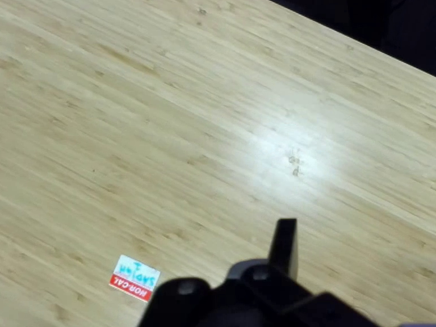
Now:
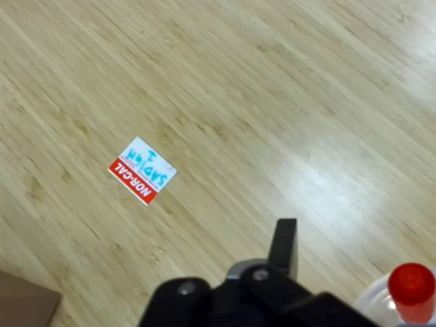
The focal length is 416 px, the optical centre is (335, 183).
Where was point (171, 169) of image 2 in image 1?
[156, 272]
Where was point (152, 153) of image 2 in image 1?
[137, 264]
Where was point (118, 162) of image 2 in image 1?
[114, 277]
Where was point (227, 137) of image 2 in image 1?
[188, 237]
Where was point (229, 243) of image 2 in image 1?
hidden
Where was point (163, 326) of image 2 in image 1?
on the gripper
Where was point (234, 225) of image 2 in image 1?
hidden
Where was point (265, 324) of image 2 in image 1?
on the gripper
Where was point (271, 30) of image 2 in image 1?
[192, 146]
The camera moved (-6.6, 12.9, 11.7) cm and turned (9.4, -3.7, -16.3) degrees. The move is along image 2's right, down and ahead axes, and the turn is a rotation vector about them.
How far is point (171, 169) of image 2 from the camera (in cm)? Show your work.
In image 1: (156, 272)
Lens distortion: small
With the camera's turn undone = (156, 272) rotated by (-9.4, 3.7, 16.3) degrees = (153, 290)
Disparity in y = 290 - 169 = 121 px
Pixels from centre = 290 - 183 = 107 px
Depth = (focal length · move down - pixels from centre · move ahead) / disparity = (416 · 12.9 - 107 · 11.7) / 121 = (5366.4 - 1251.9) / 121 = 4114.5 / 121 = 34.0 cm
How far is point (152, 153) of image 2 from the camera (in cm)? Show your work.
In image 1: (137, 264)
Lens distortion: small
With the camera's turn undone = (137, 264) rotated by (-9.4, 3.7, 16.3) degrees = (138, 277)
Disparity in y = 277 - 153 = 124 px
Pixels from centre = 277 - 183 = 94 px
Depth = (focal length · move down - pixels from centre · move ahead) / disparity = (416 · 12.9 - 94 · 11.7) / 124 = (5366.4 - 1099.8) / 124 = 4266.6 / 124 = 34.4 cm
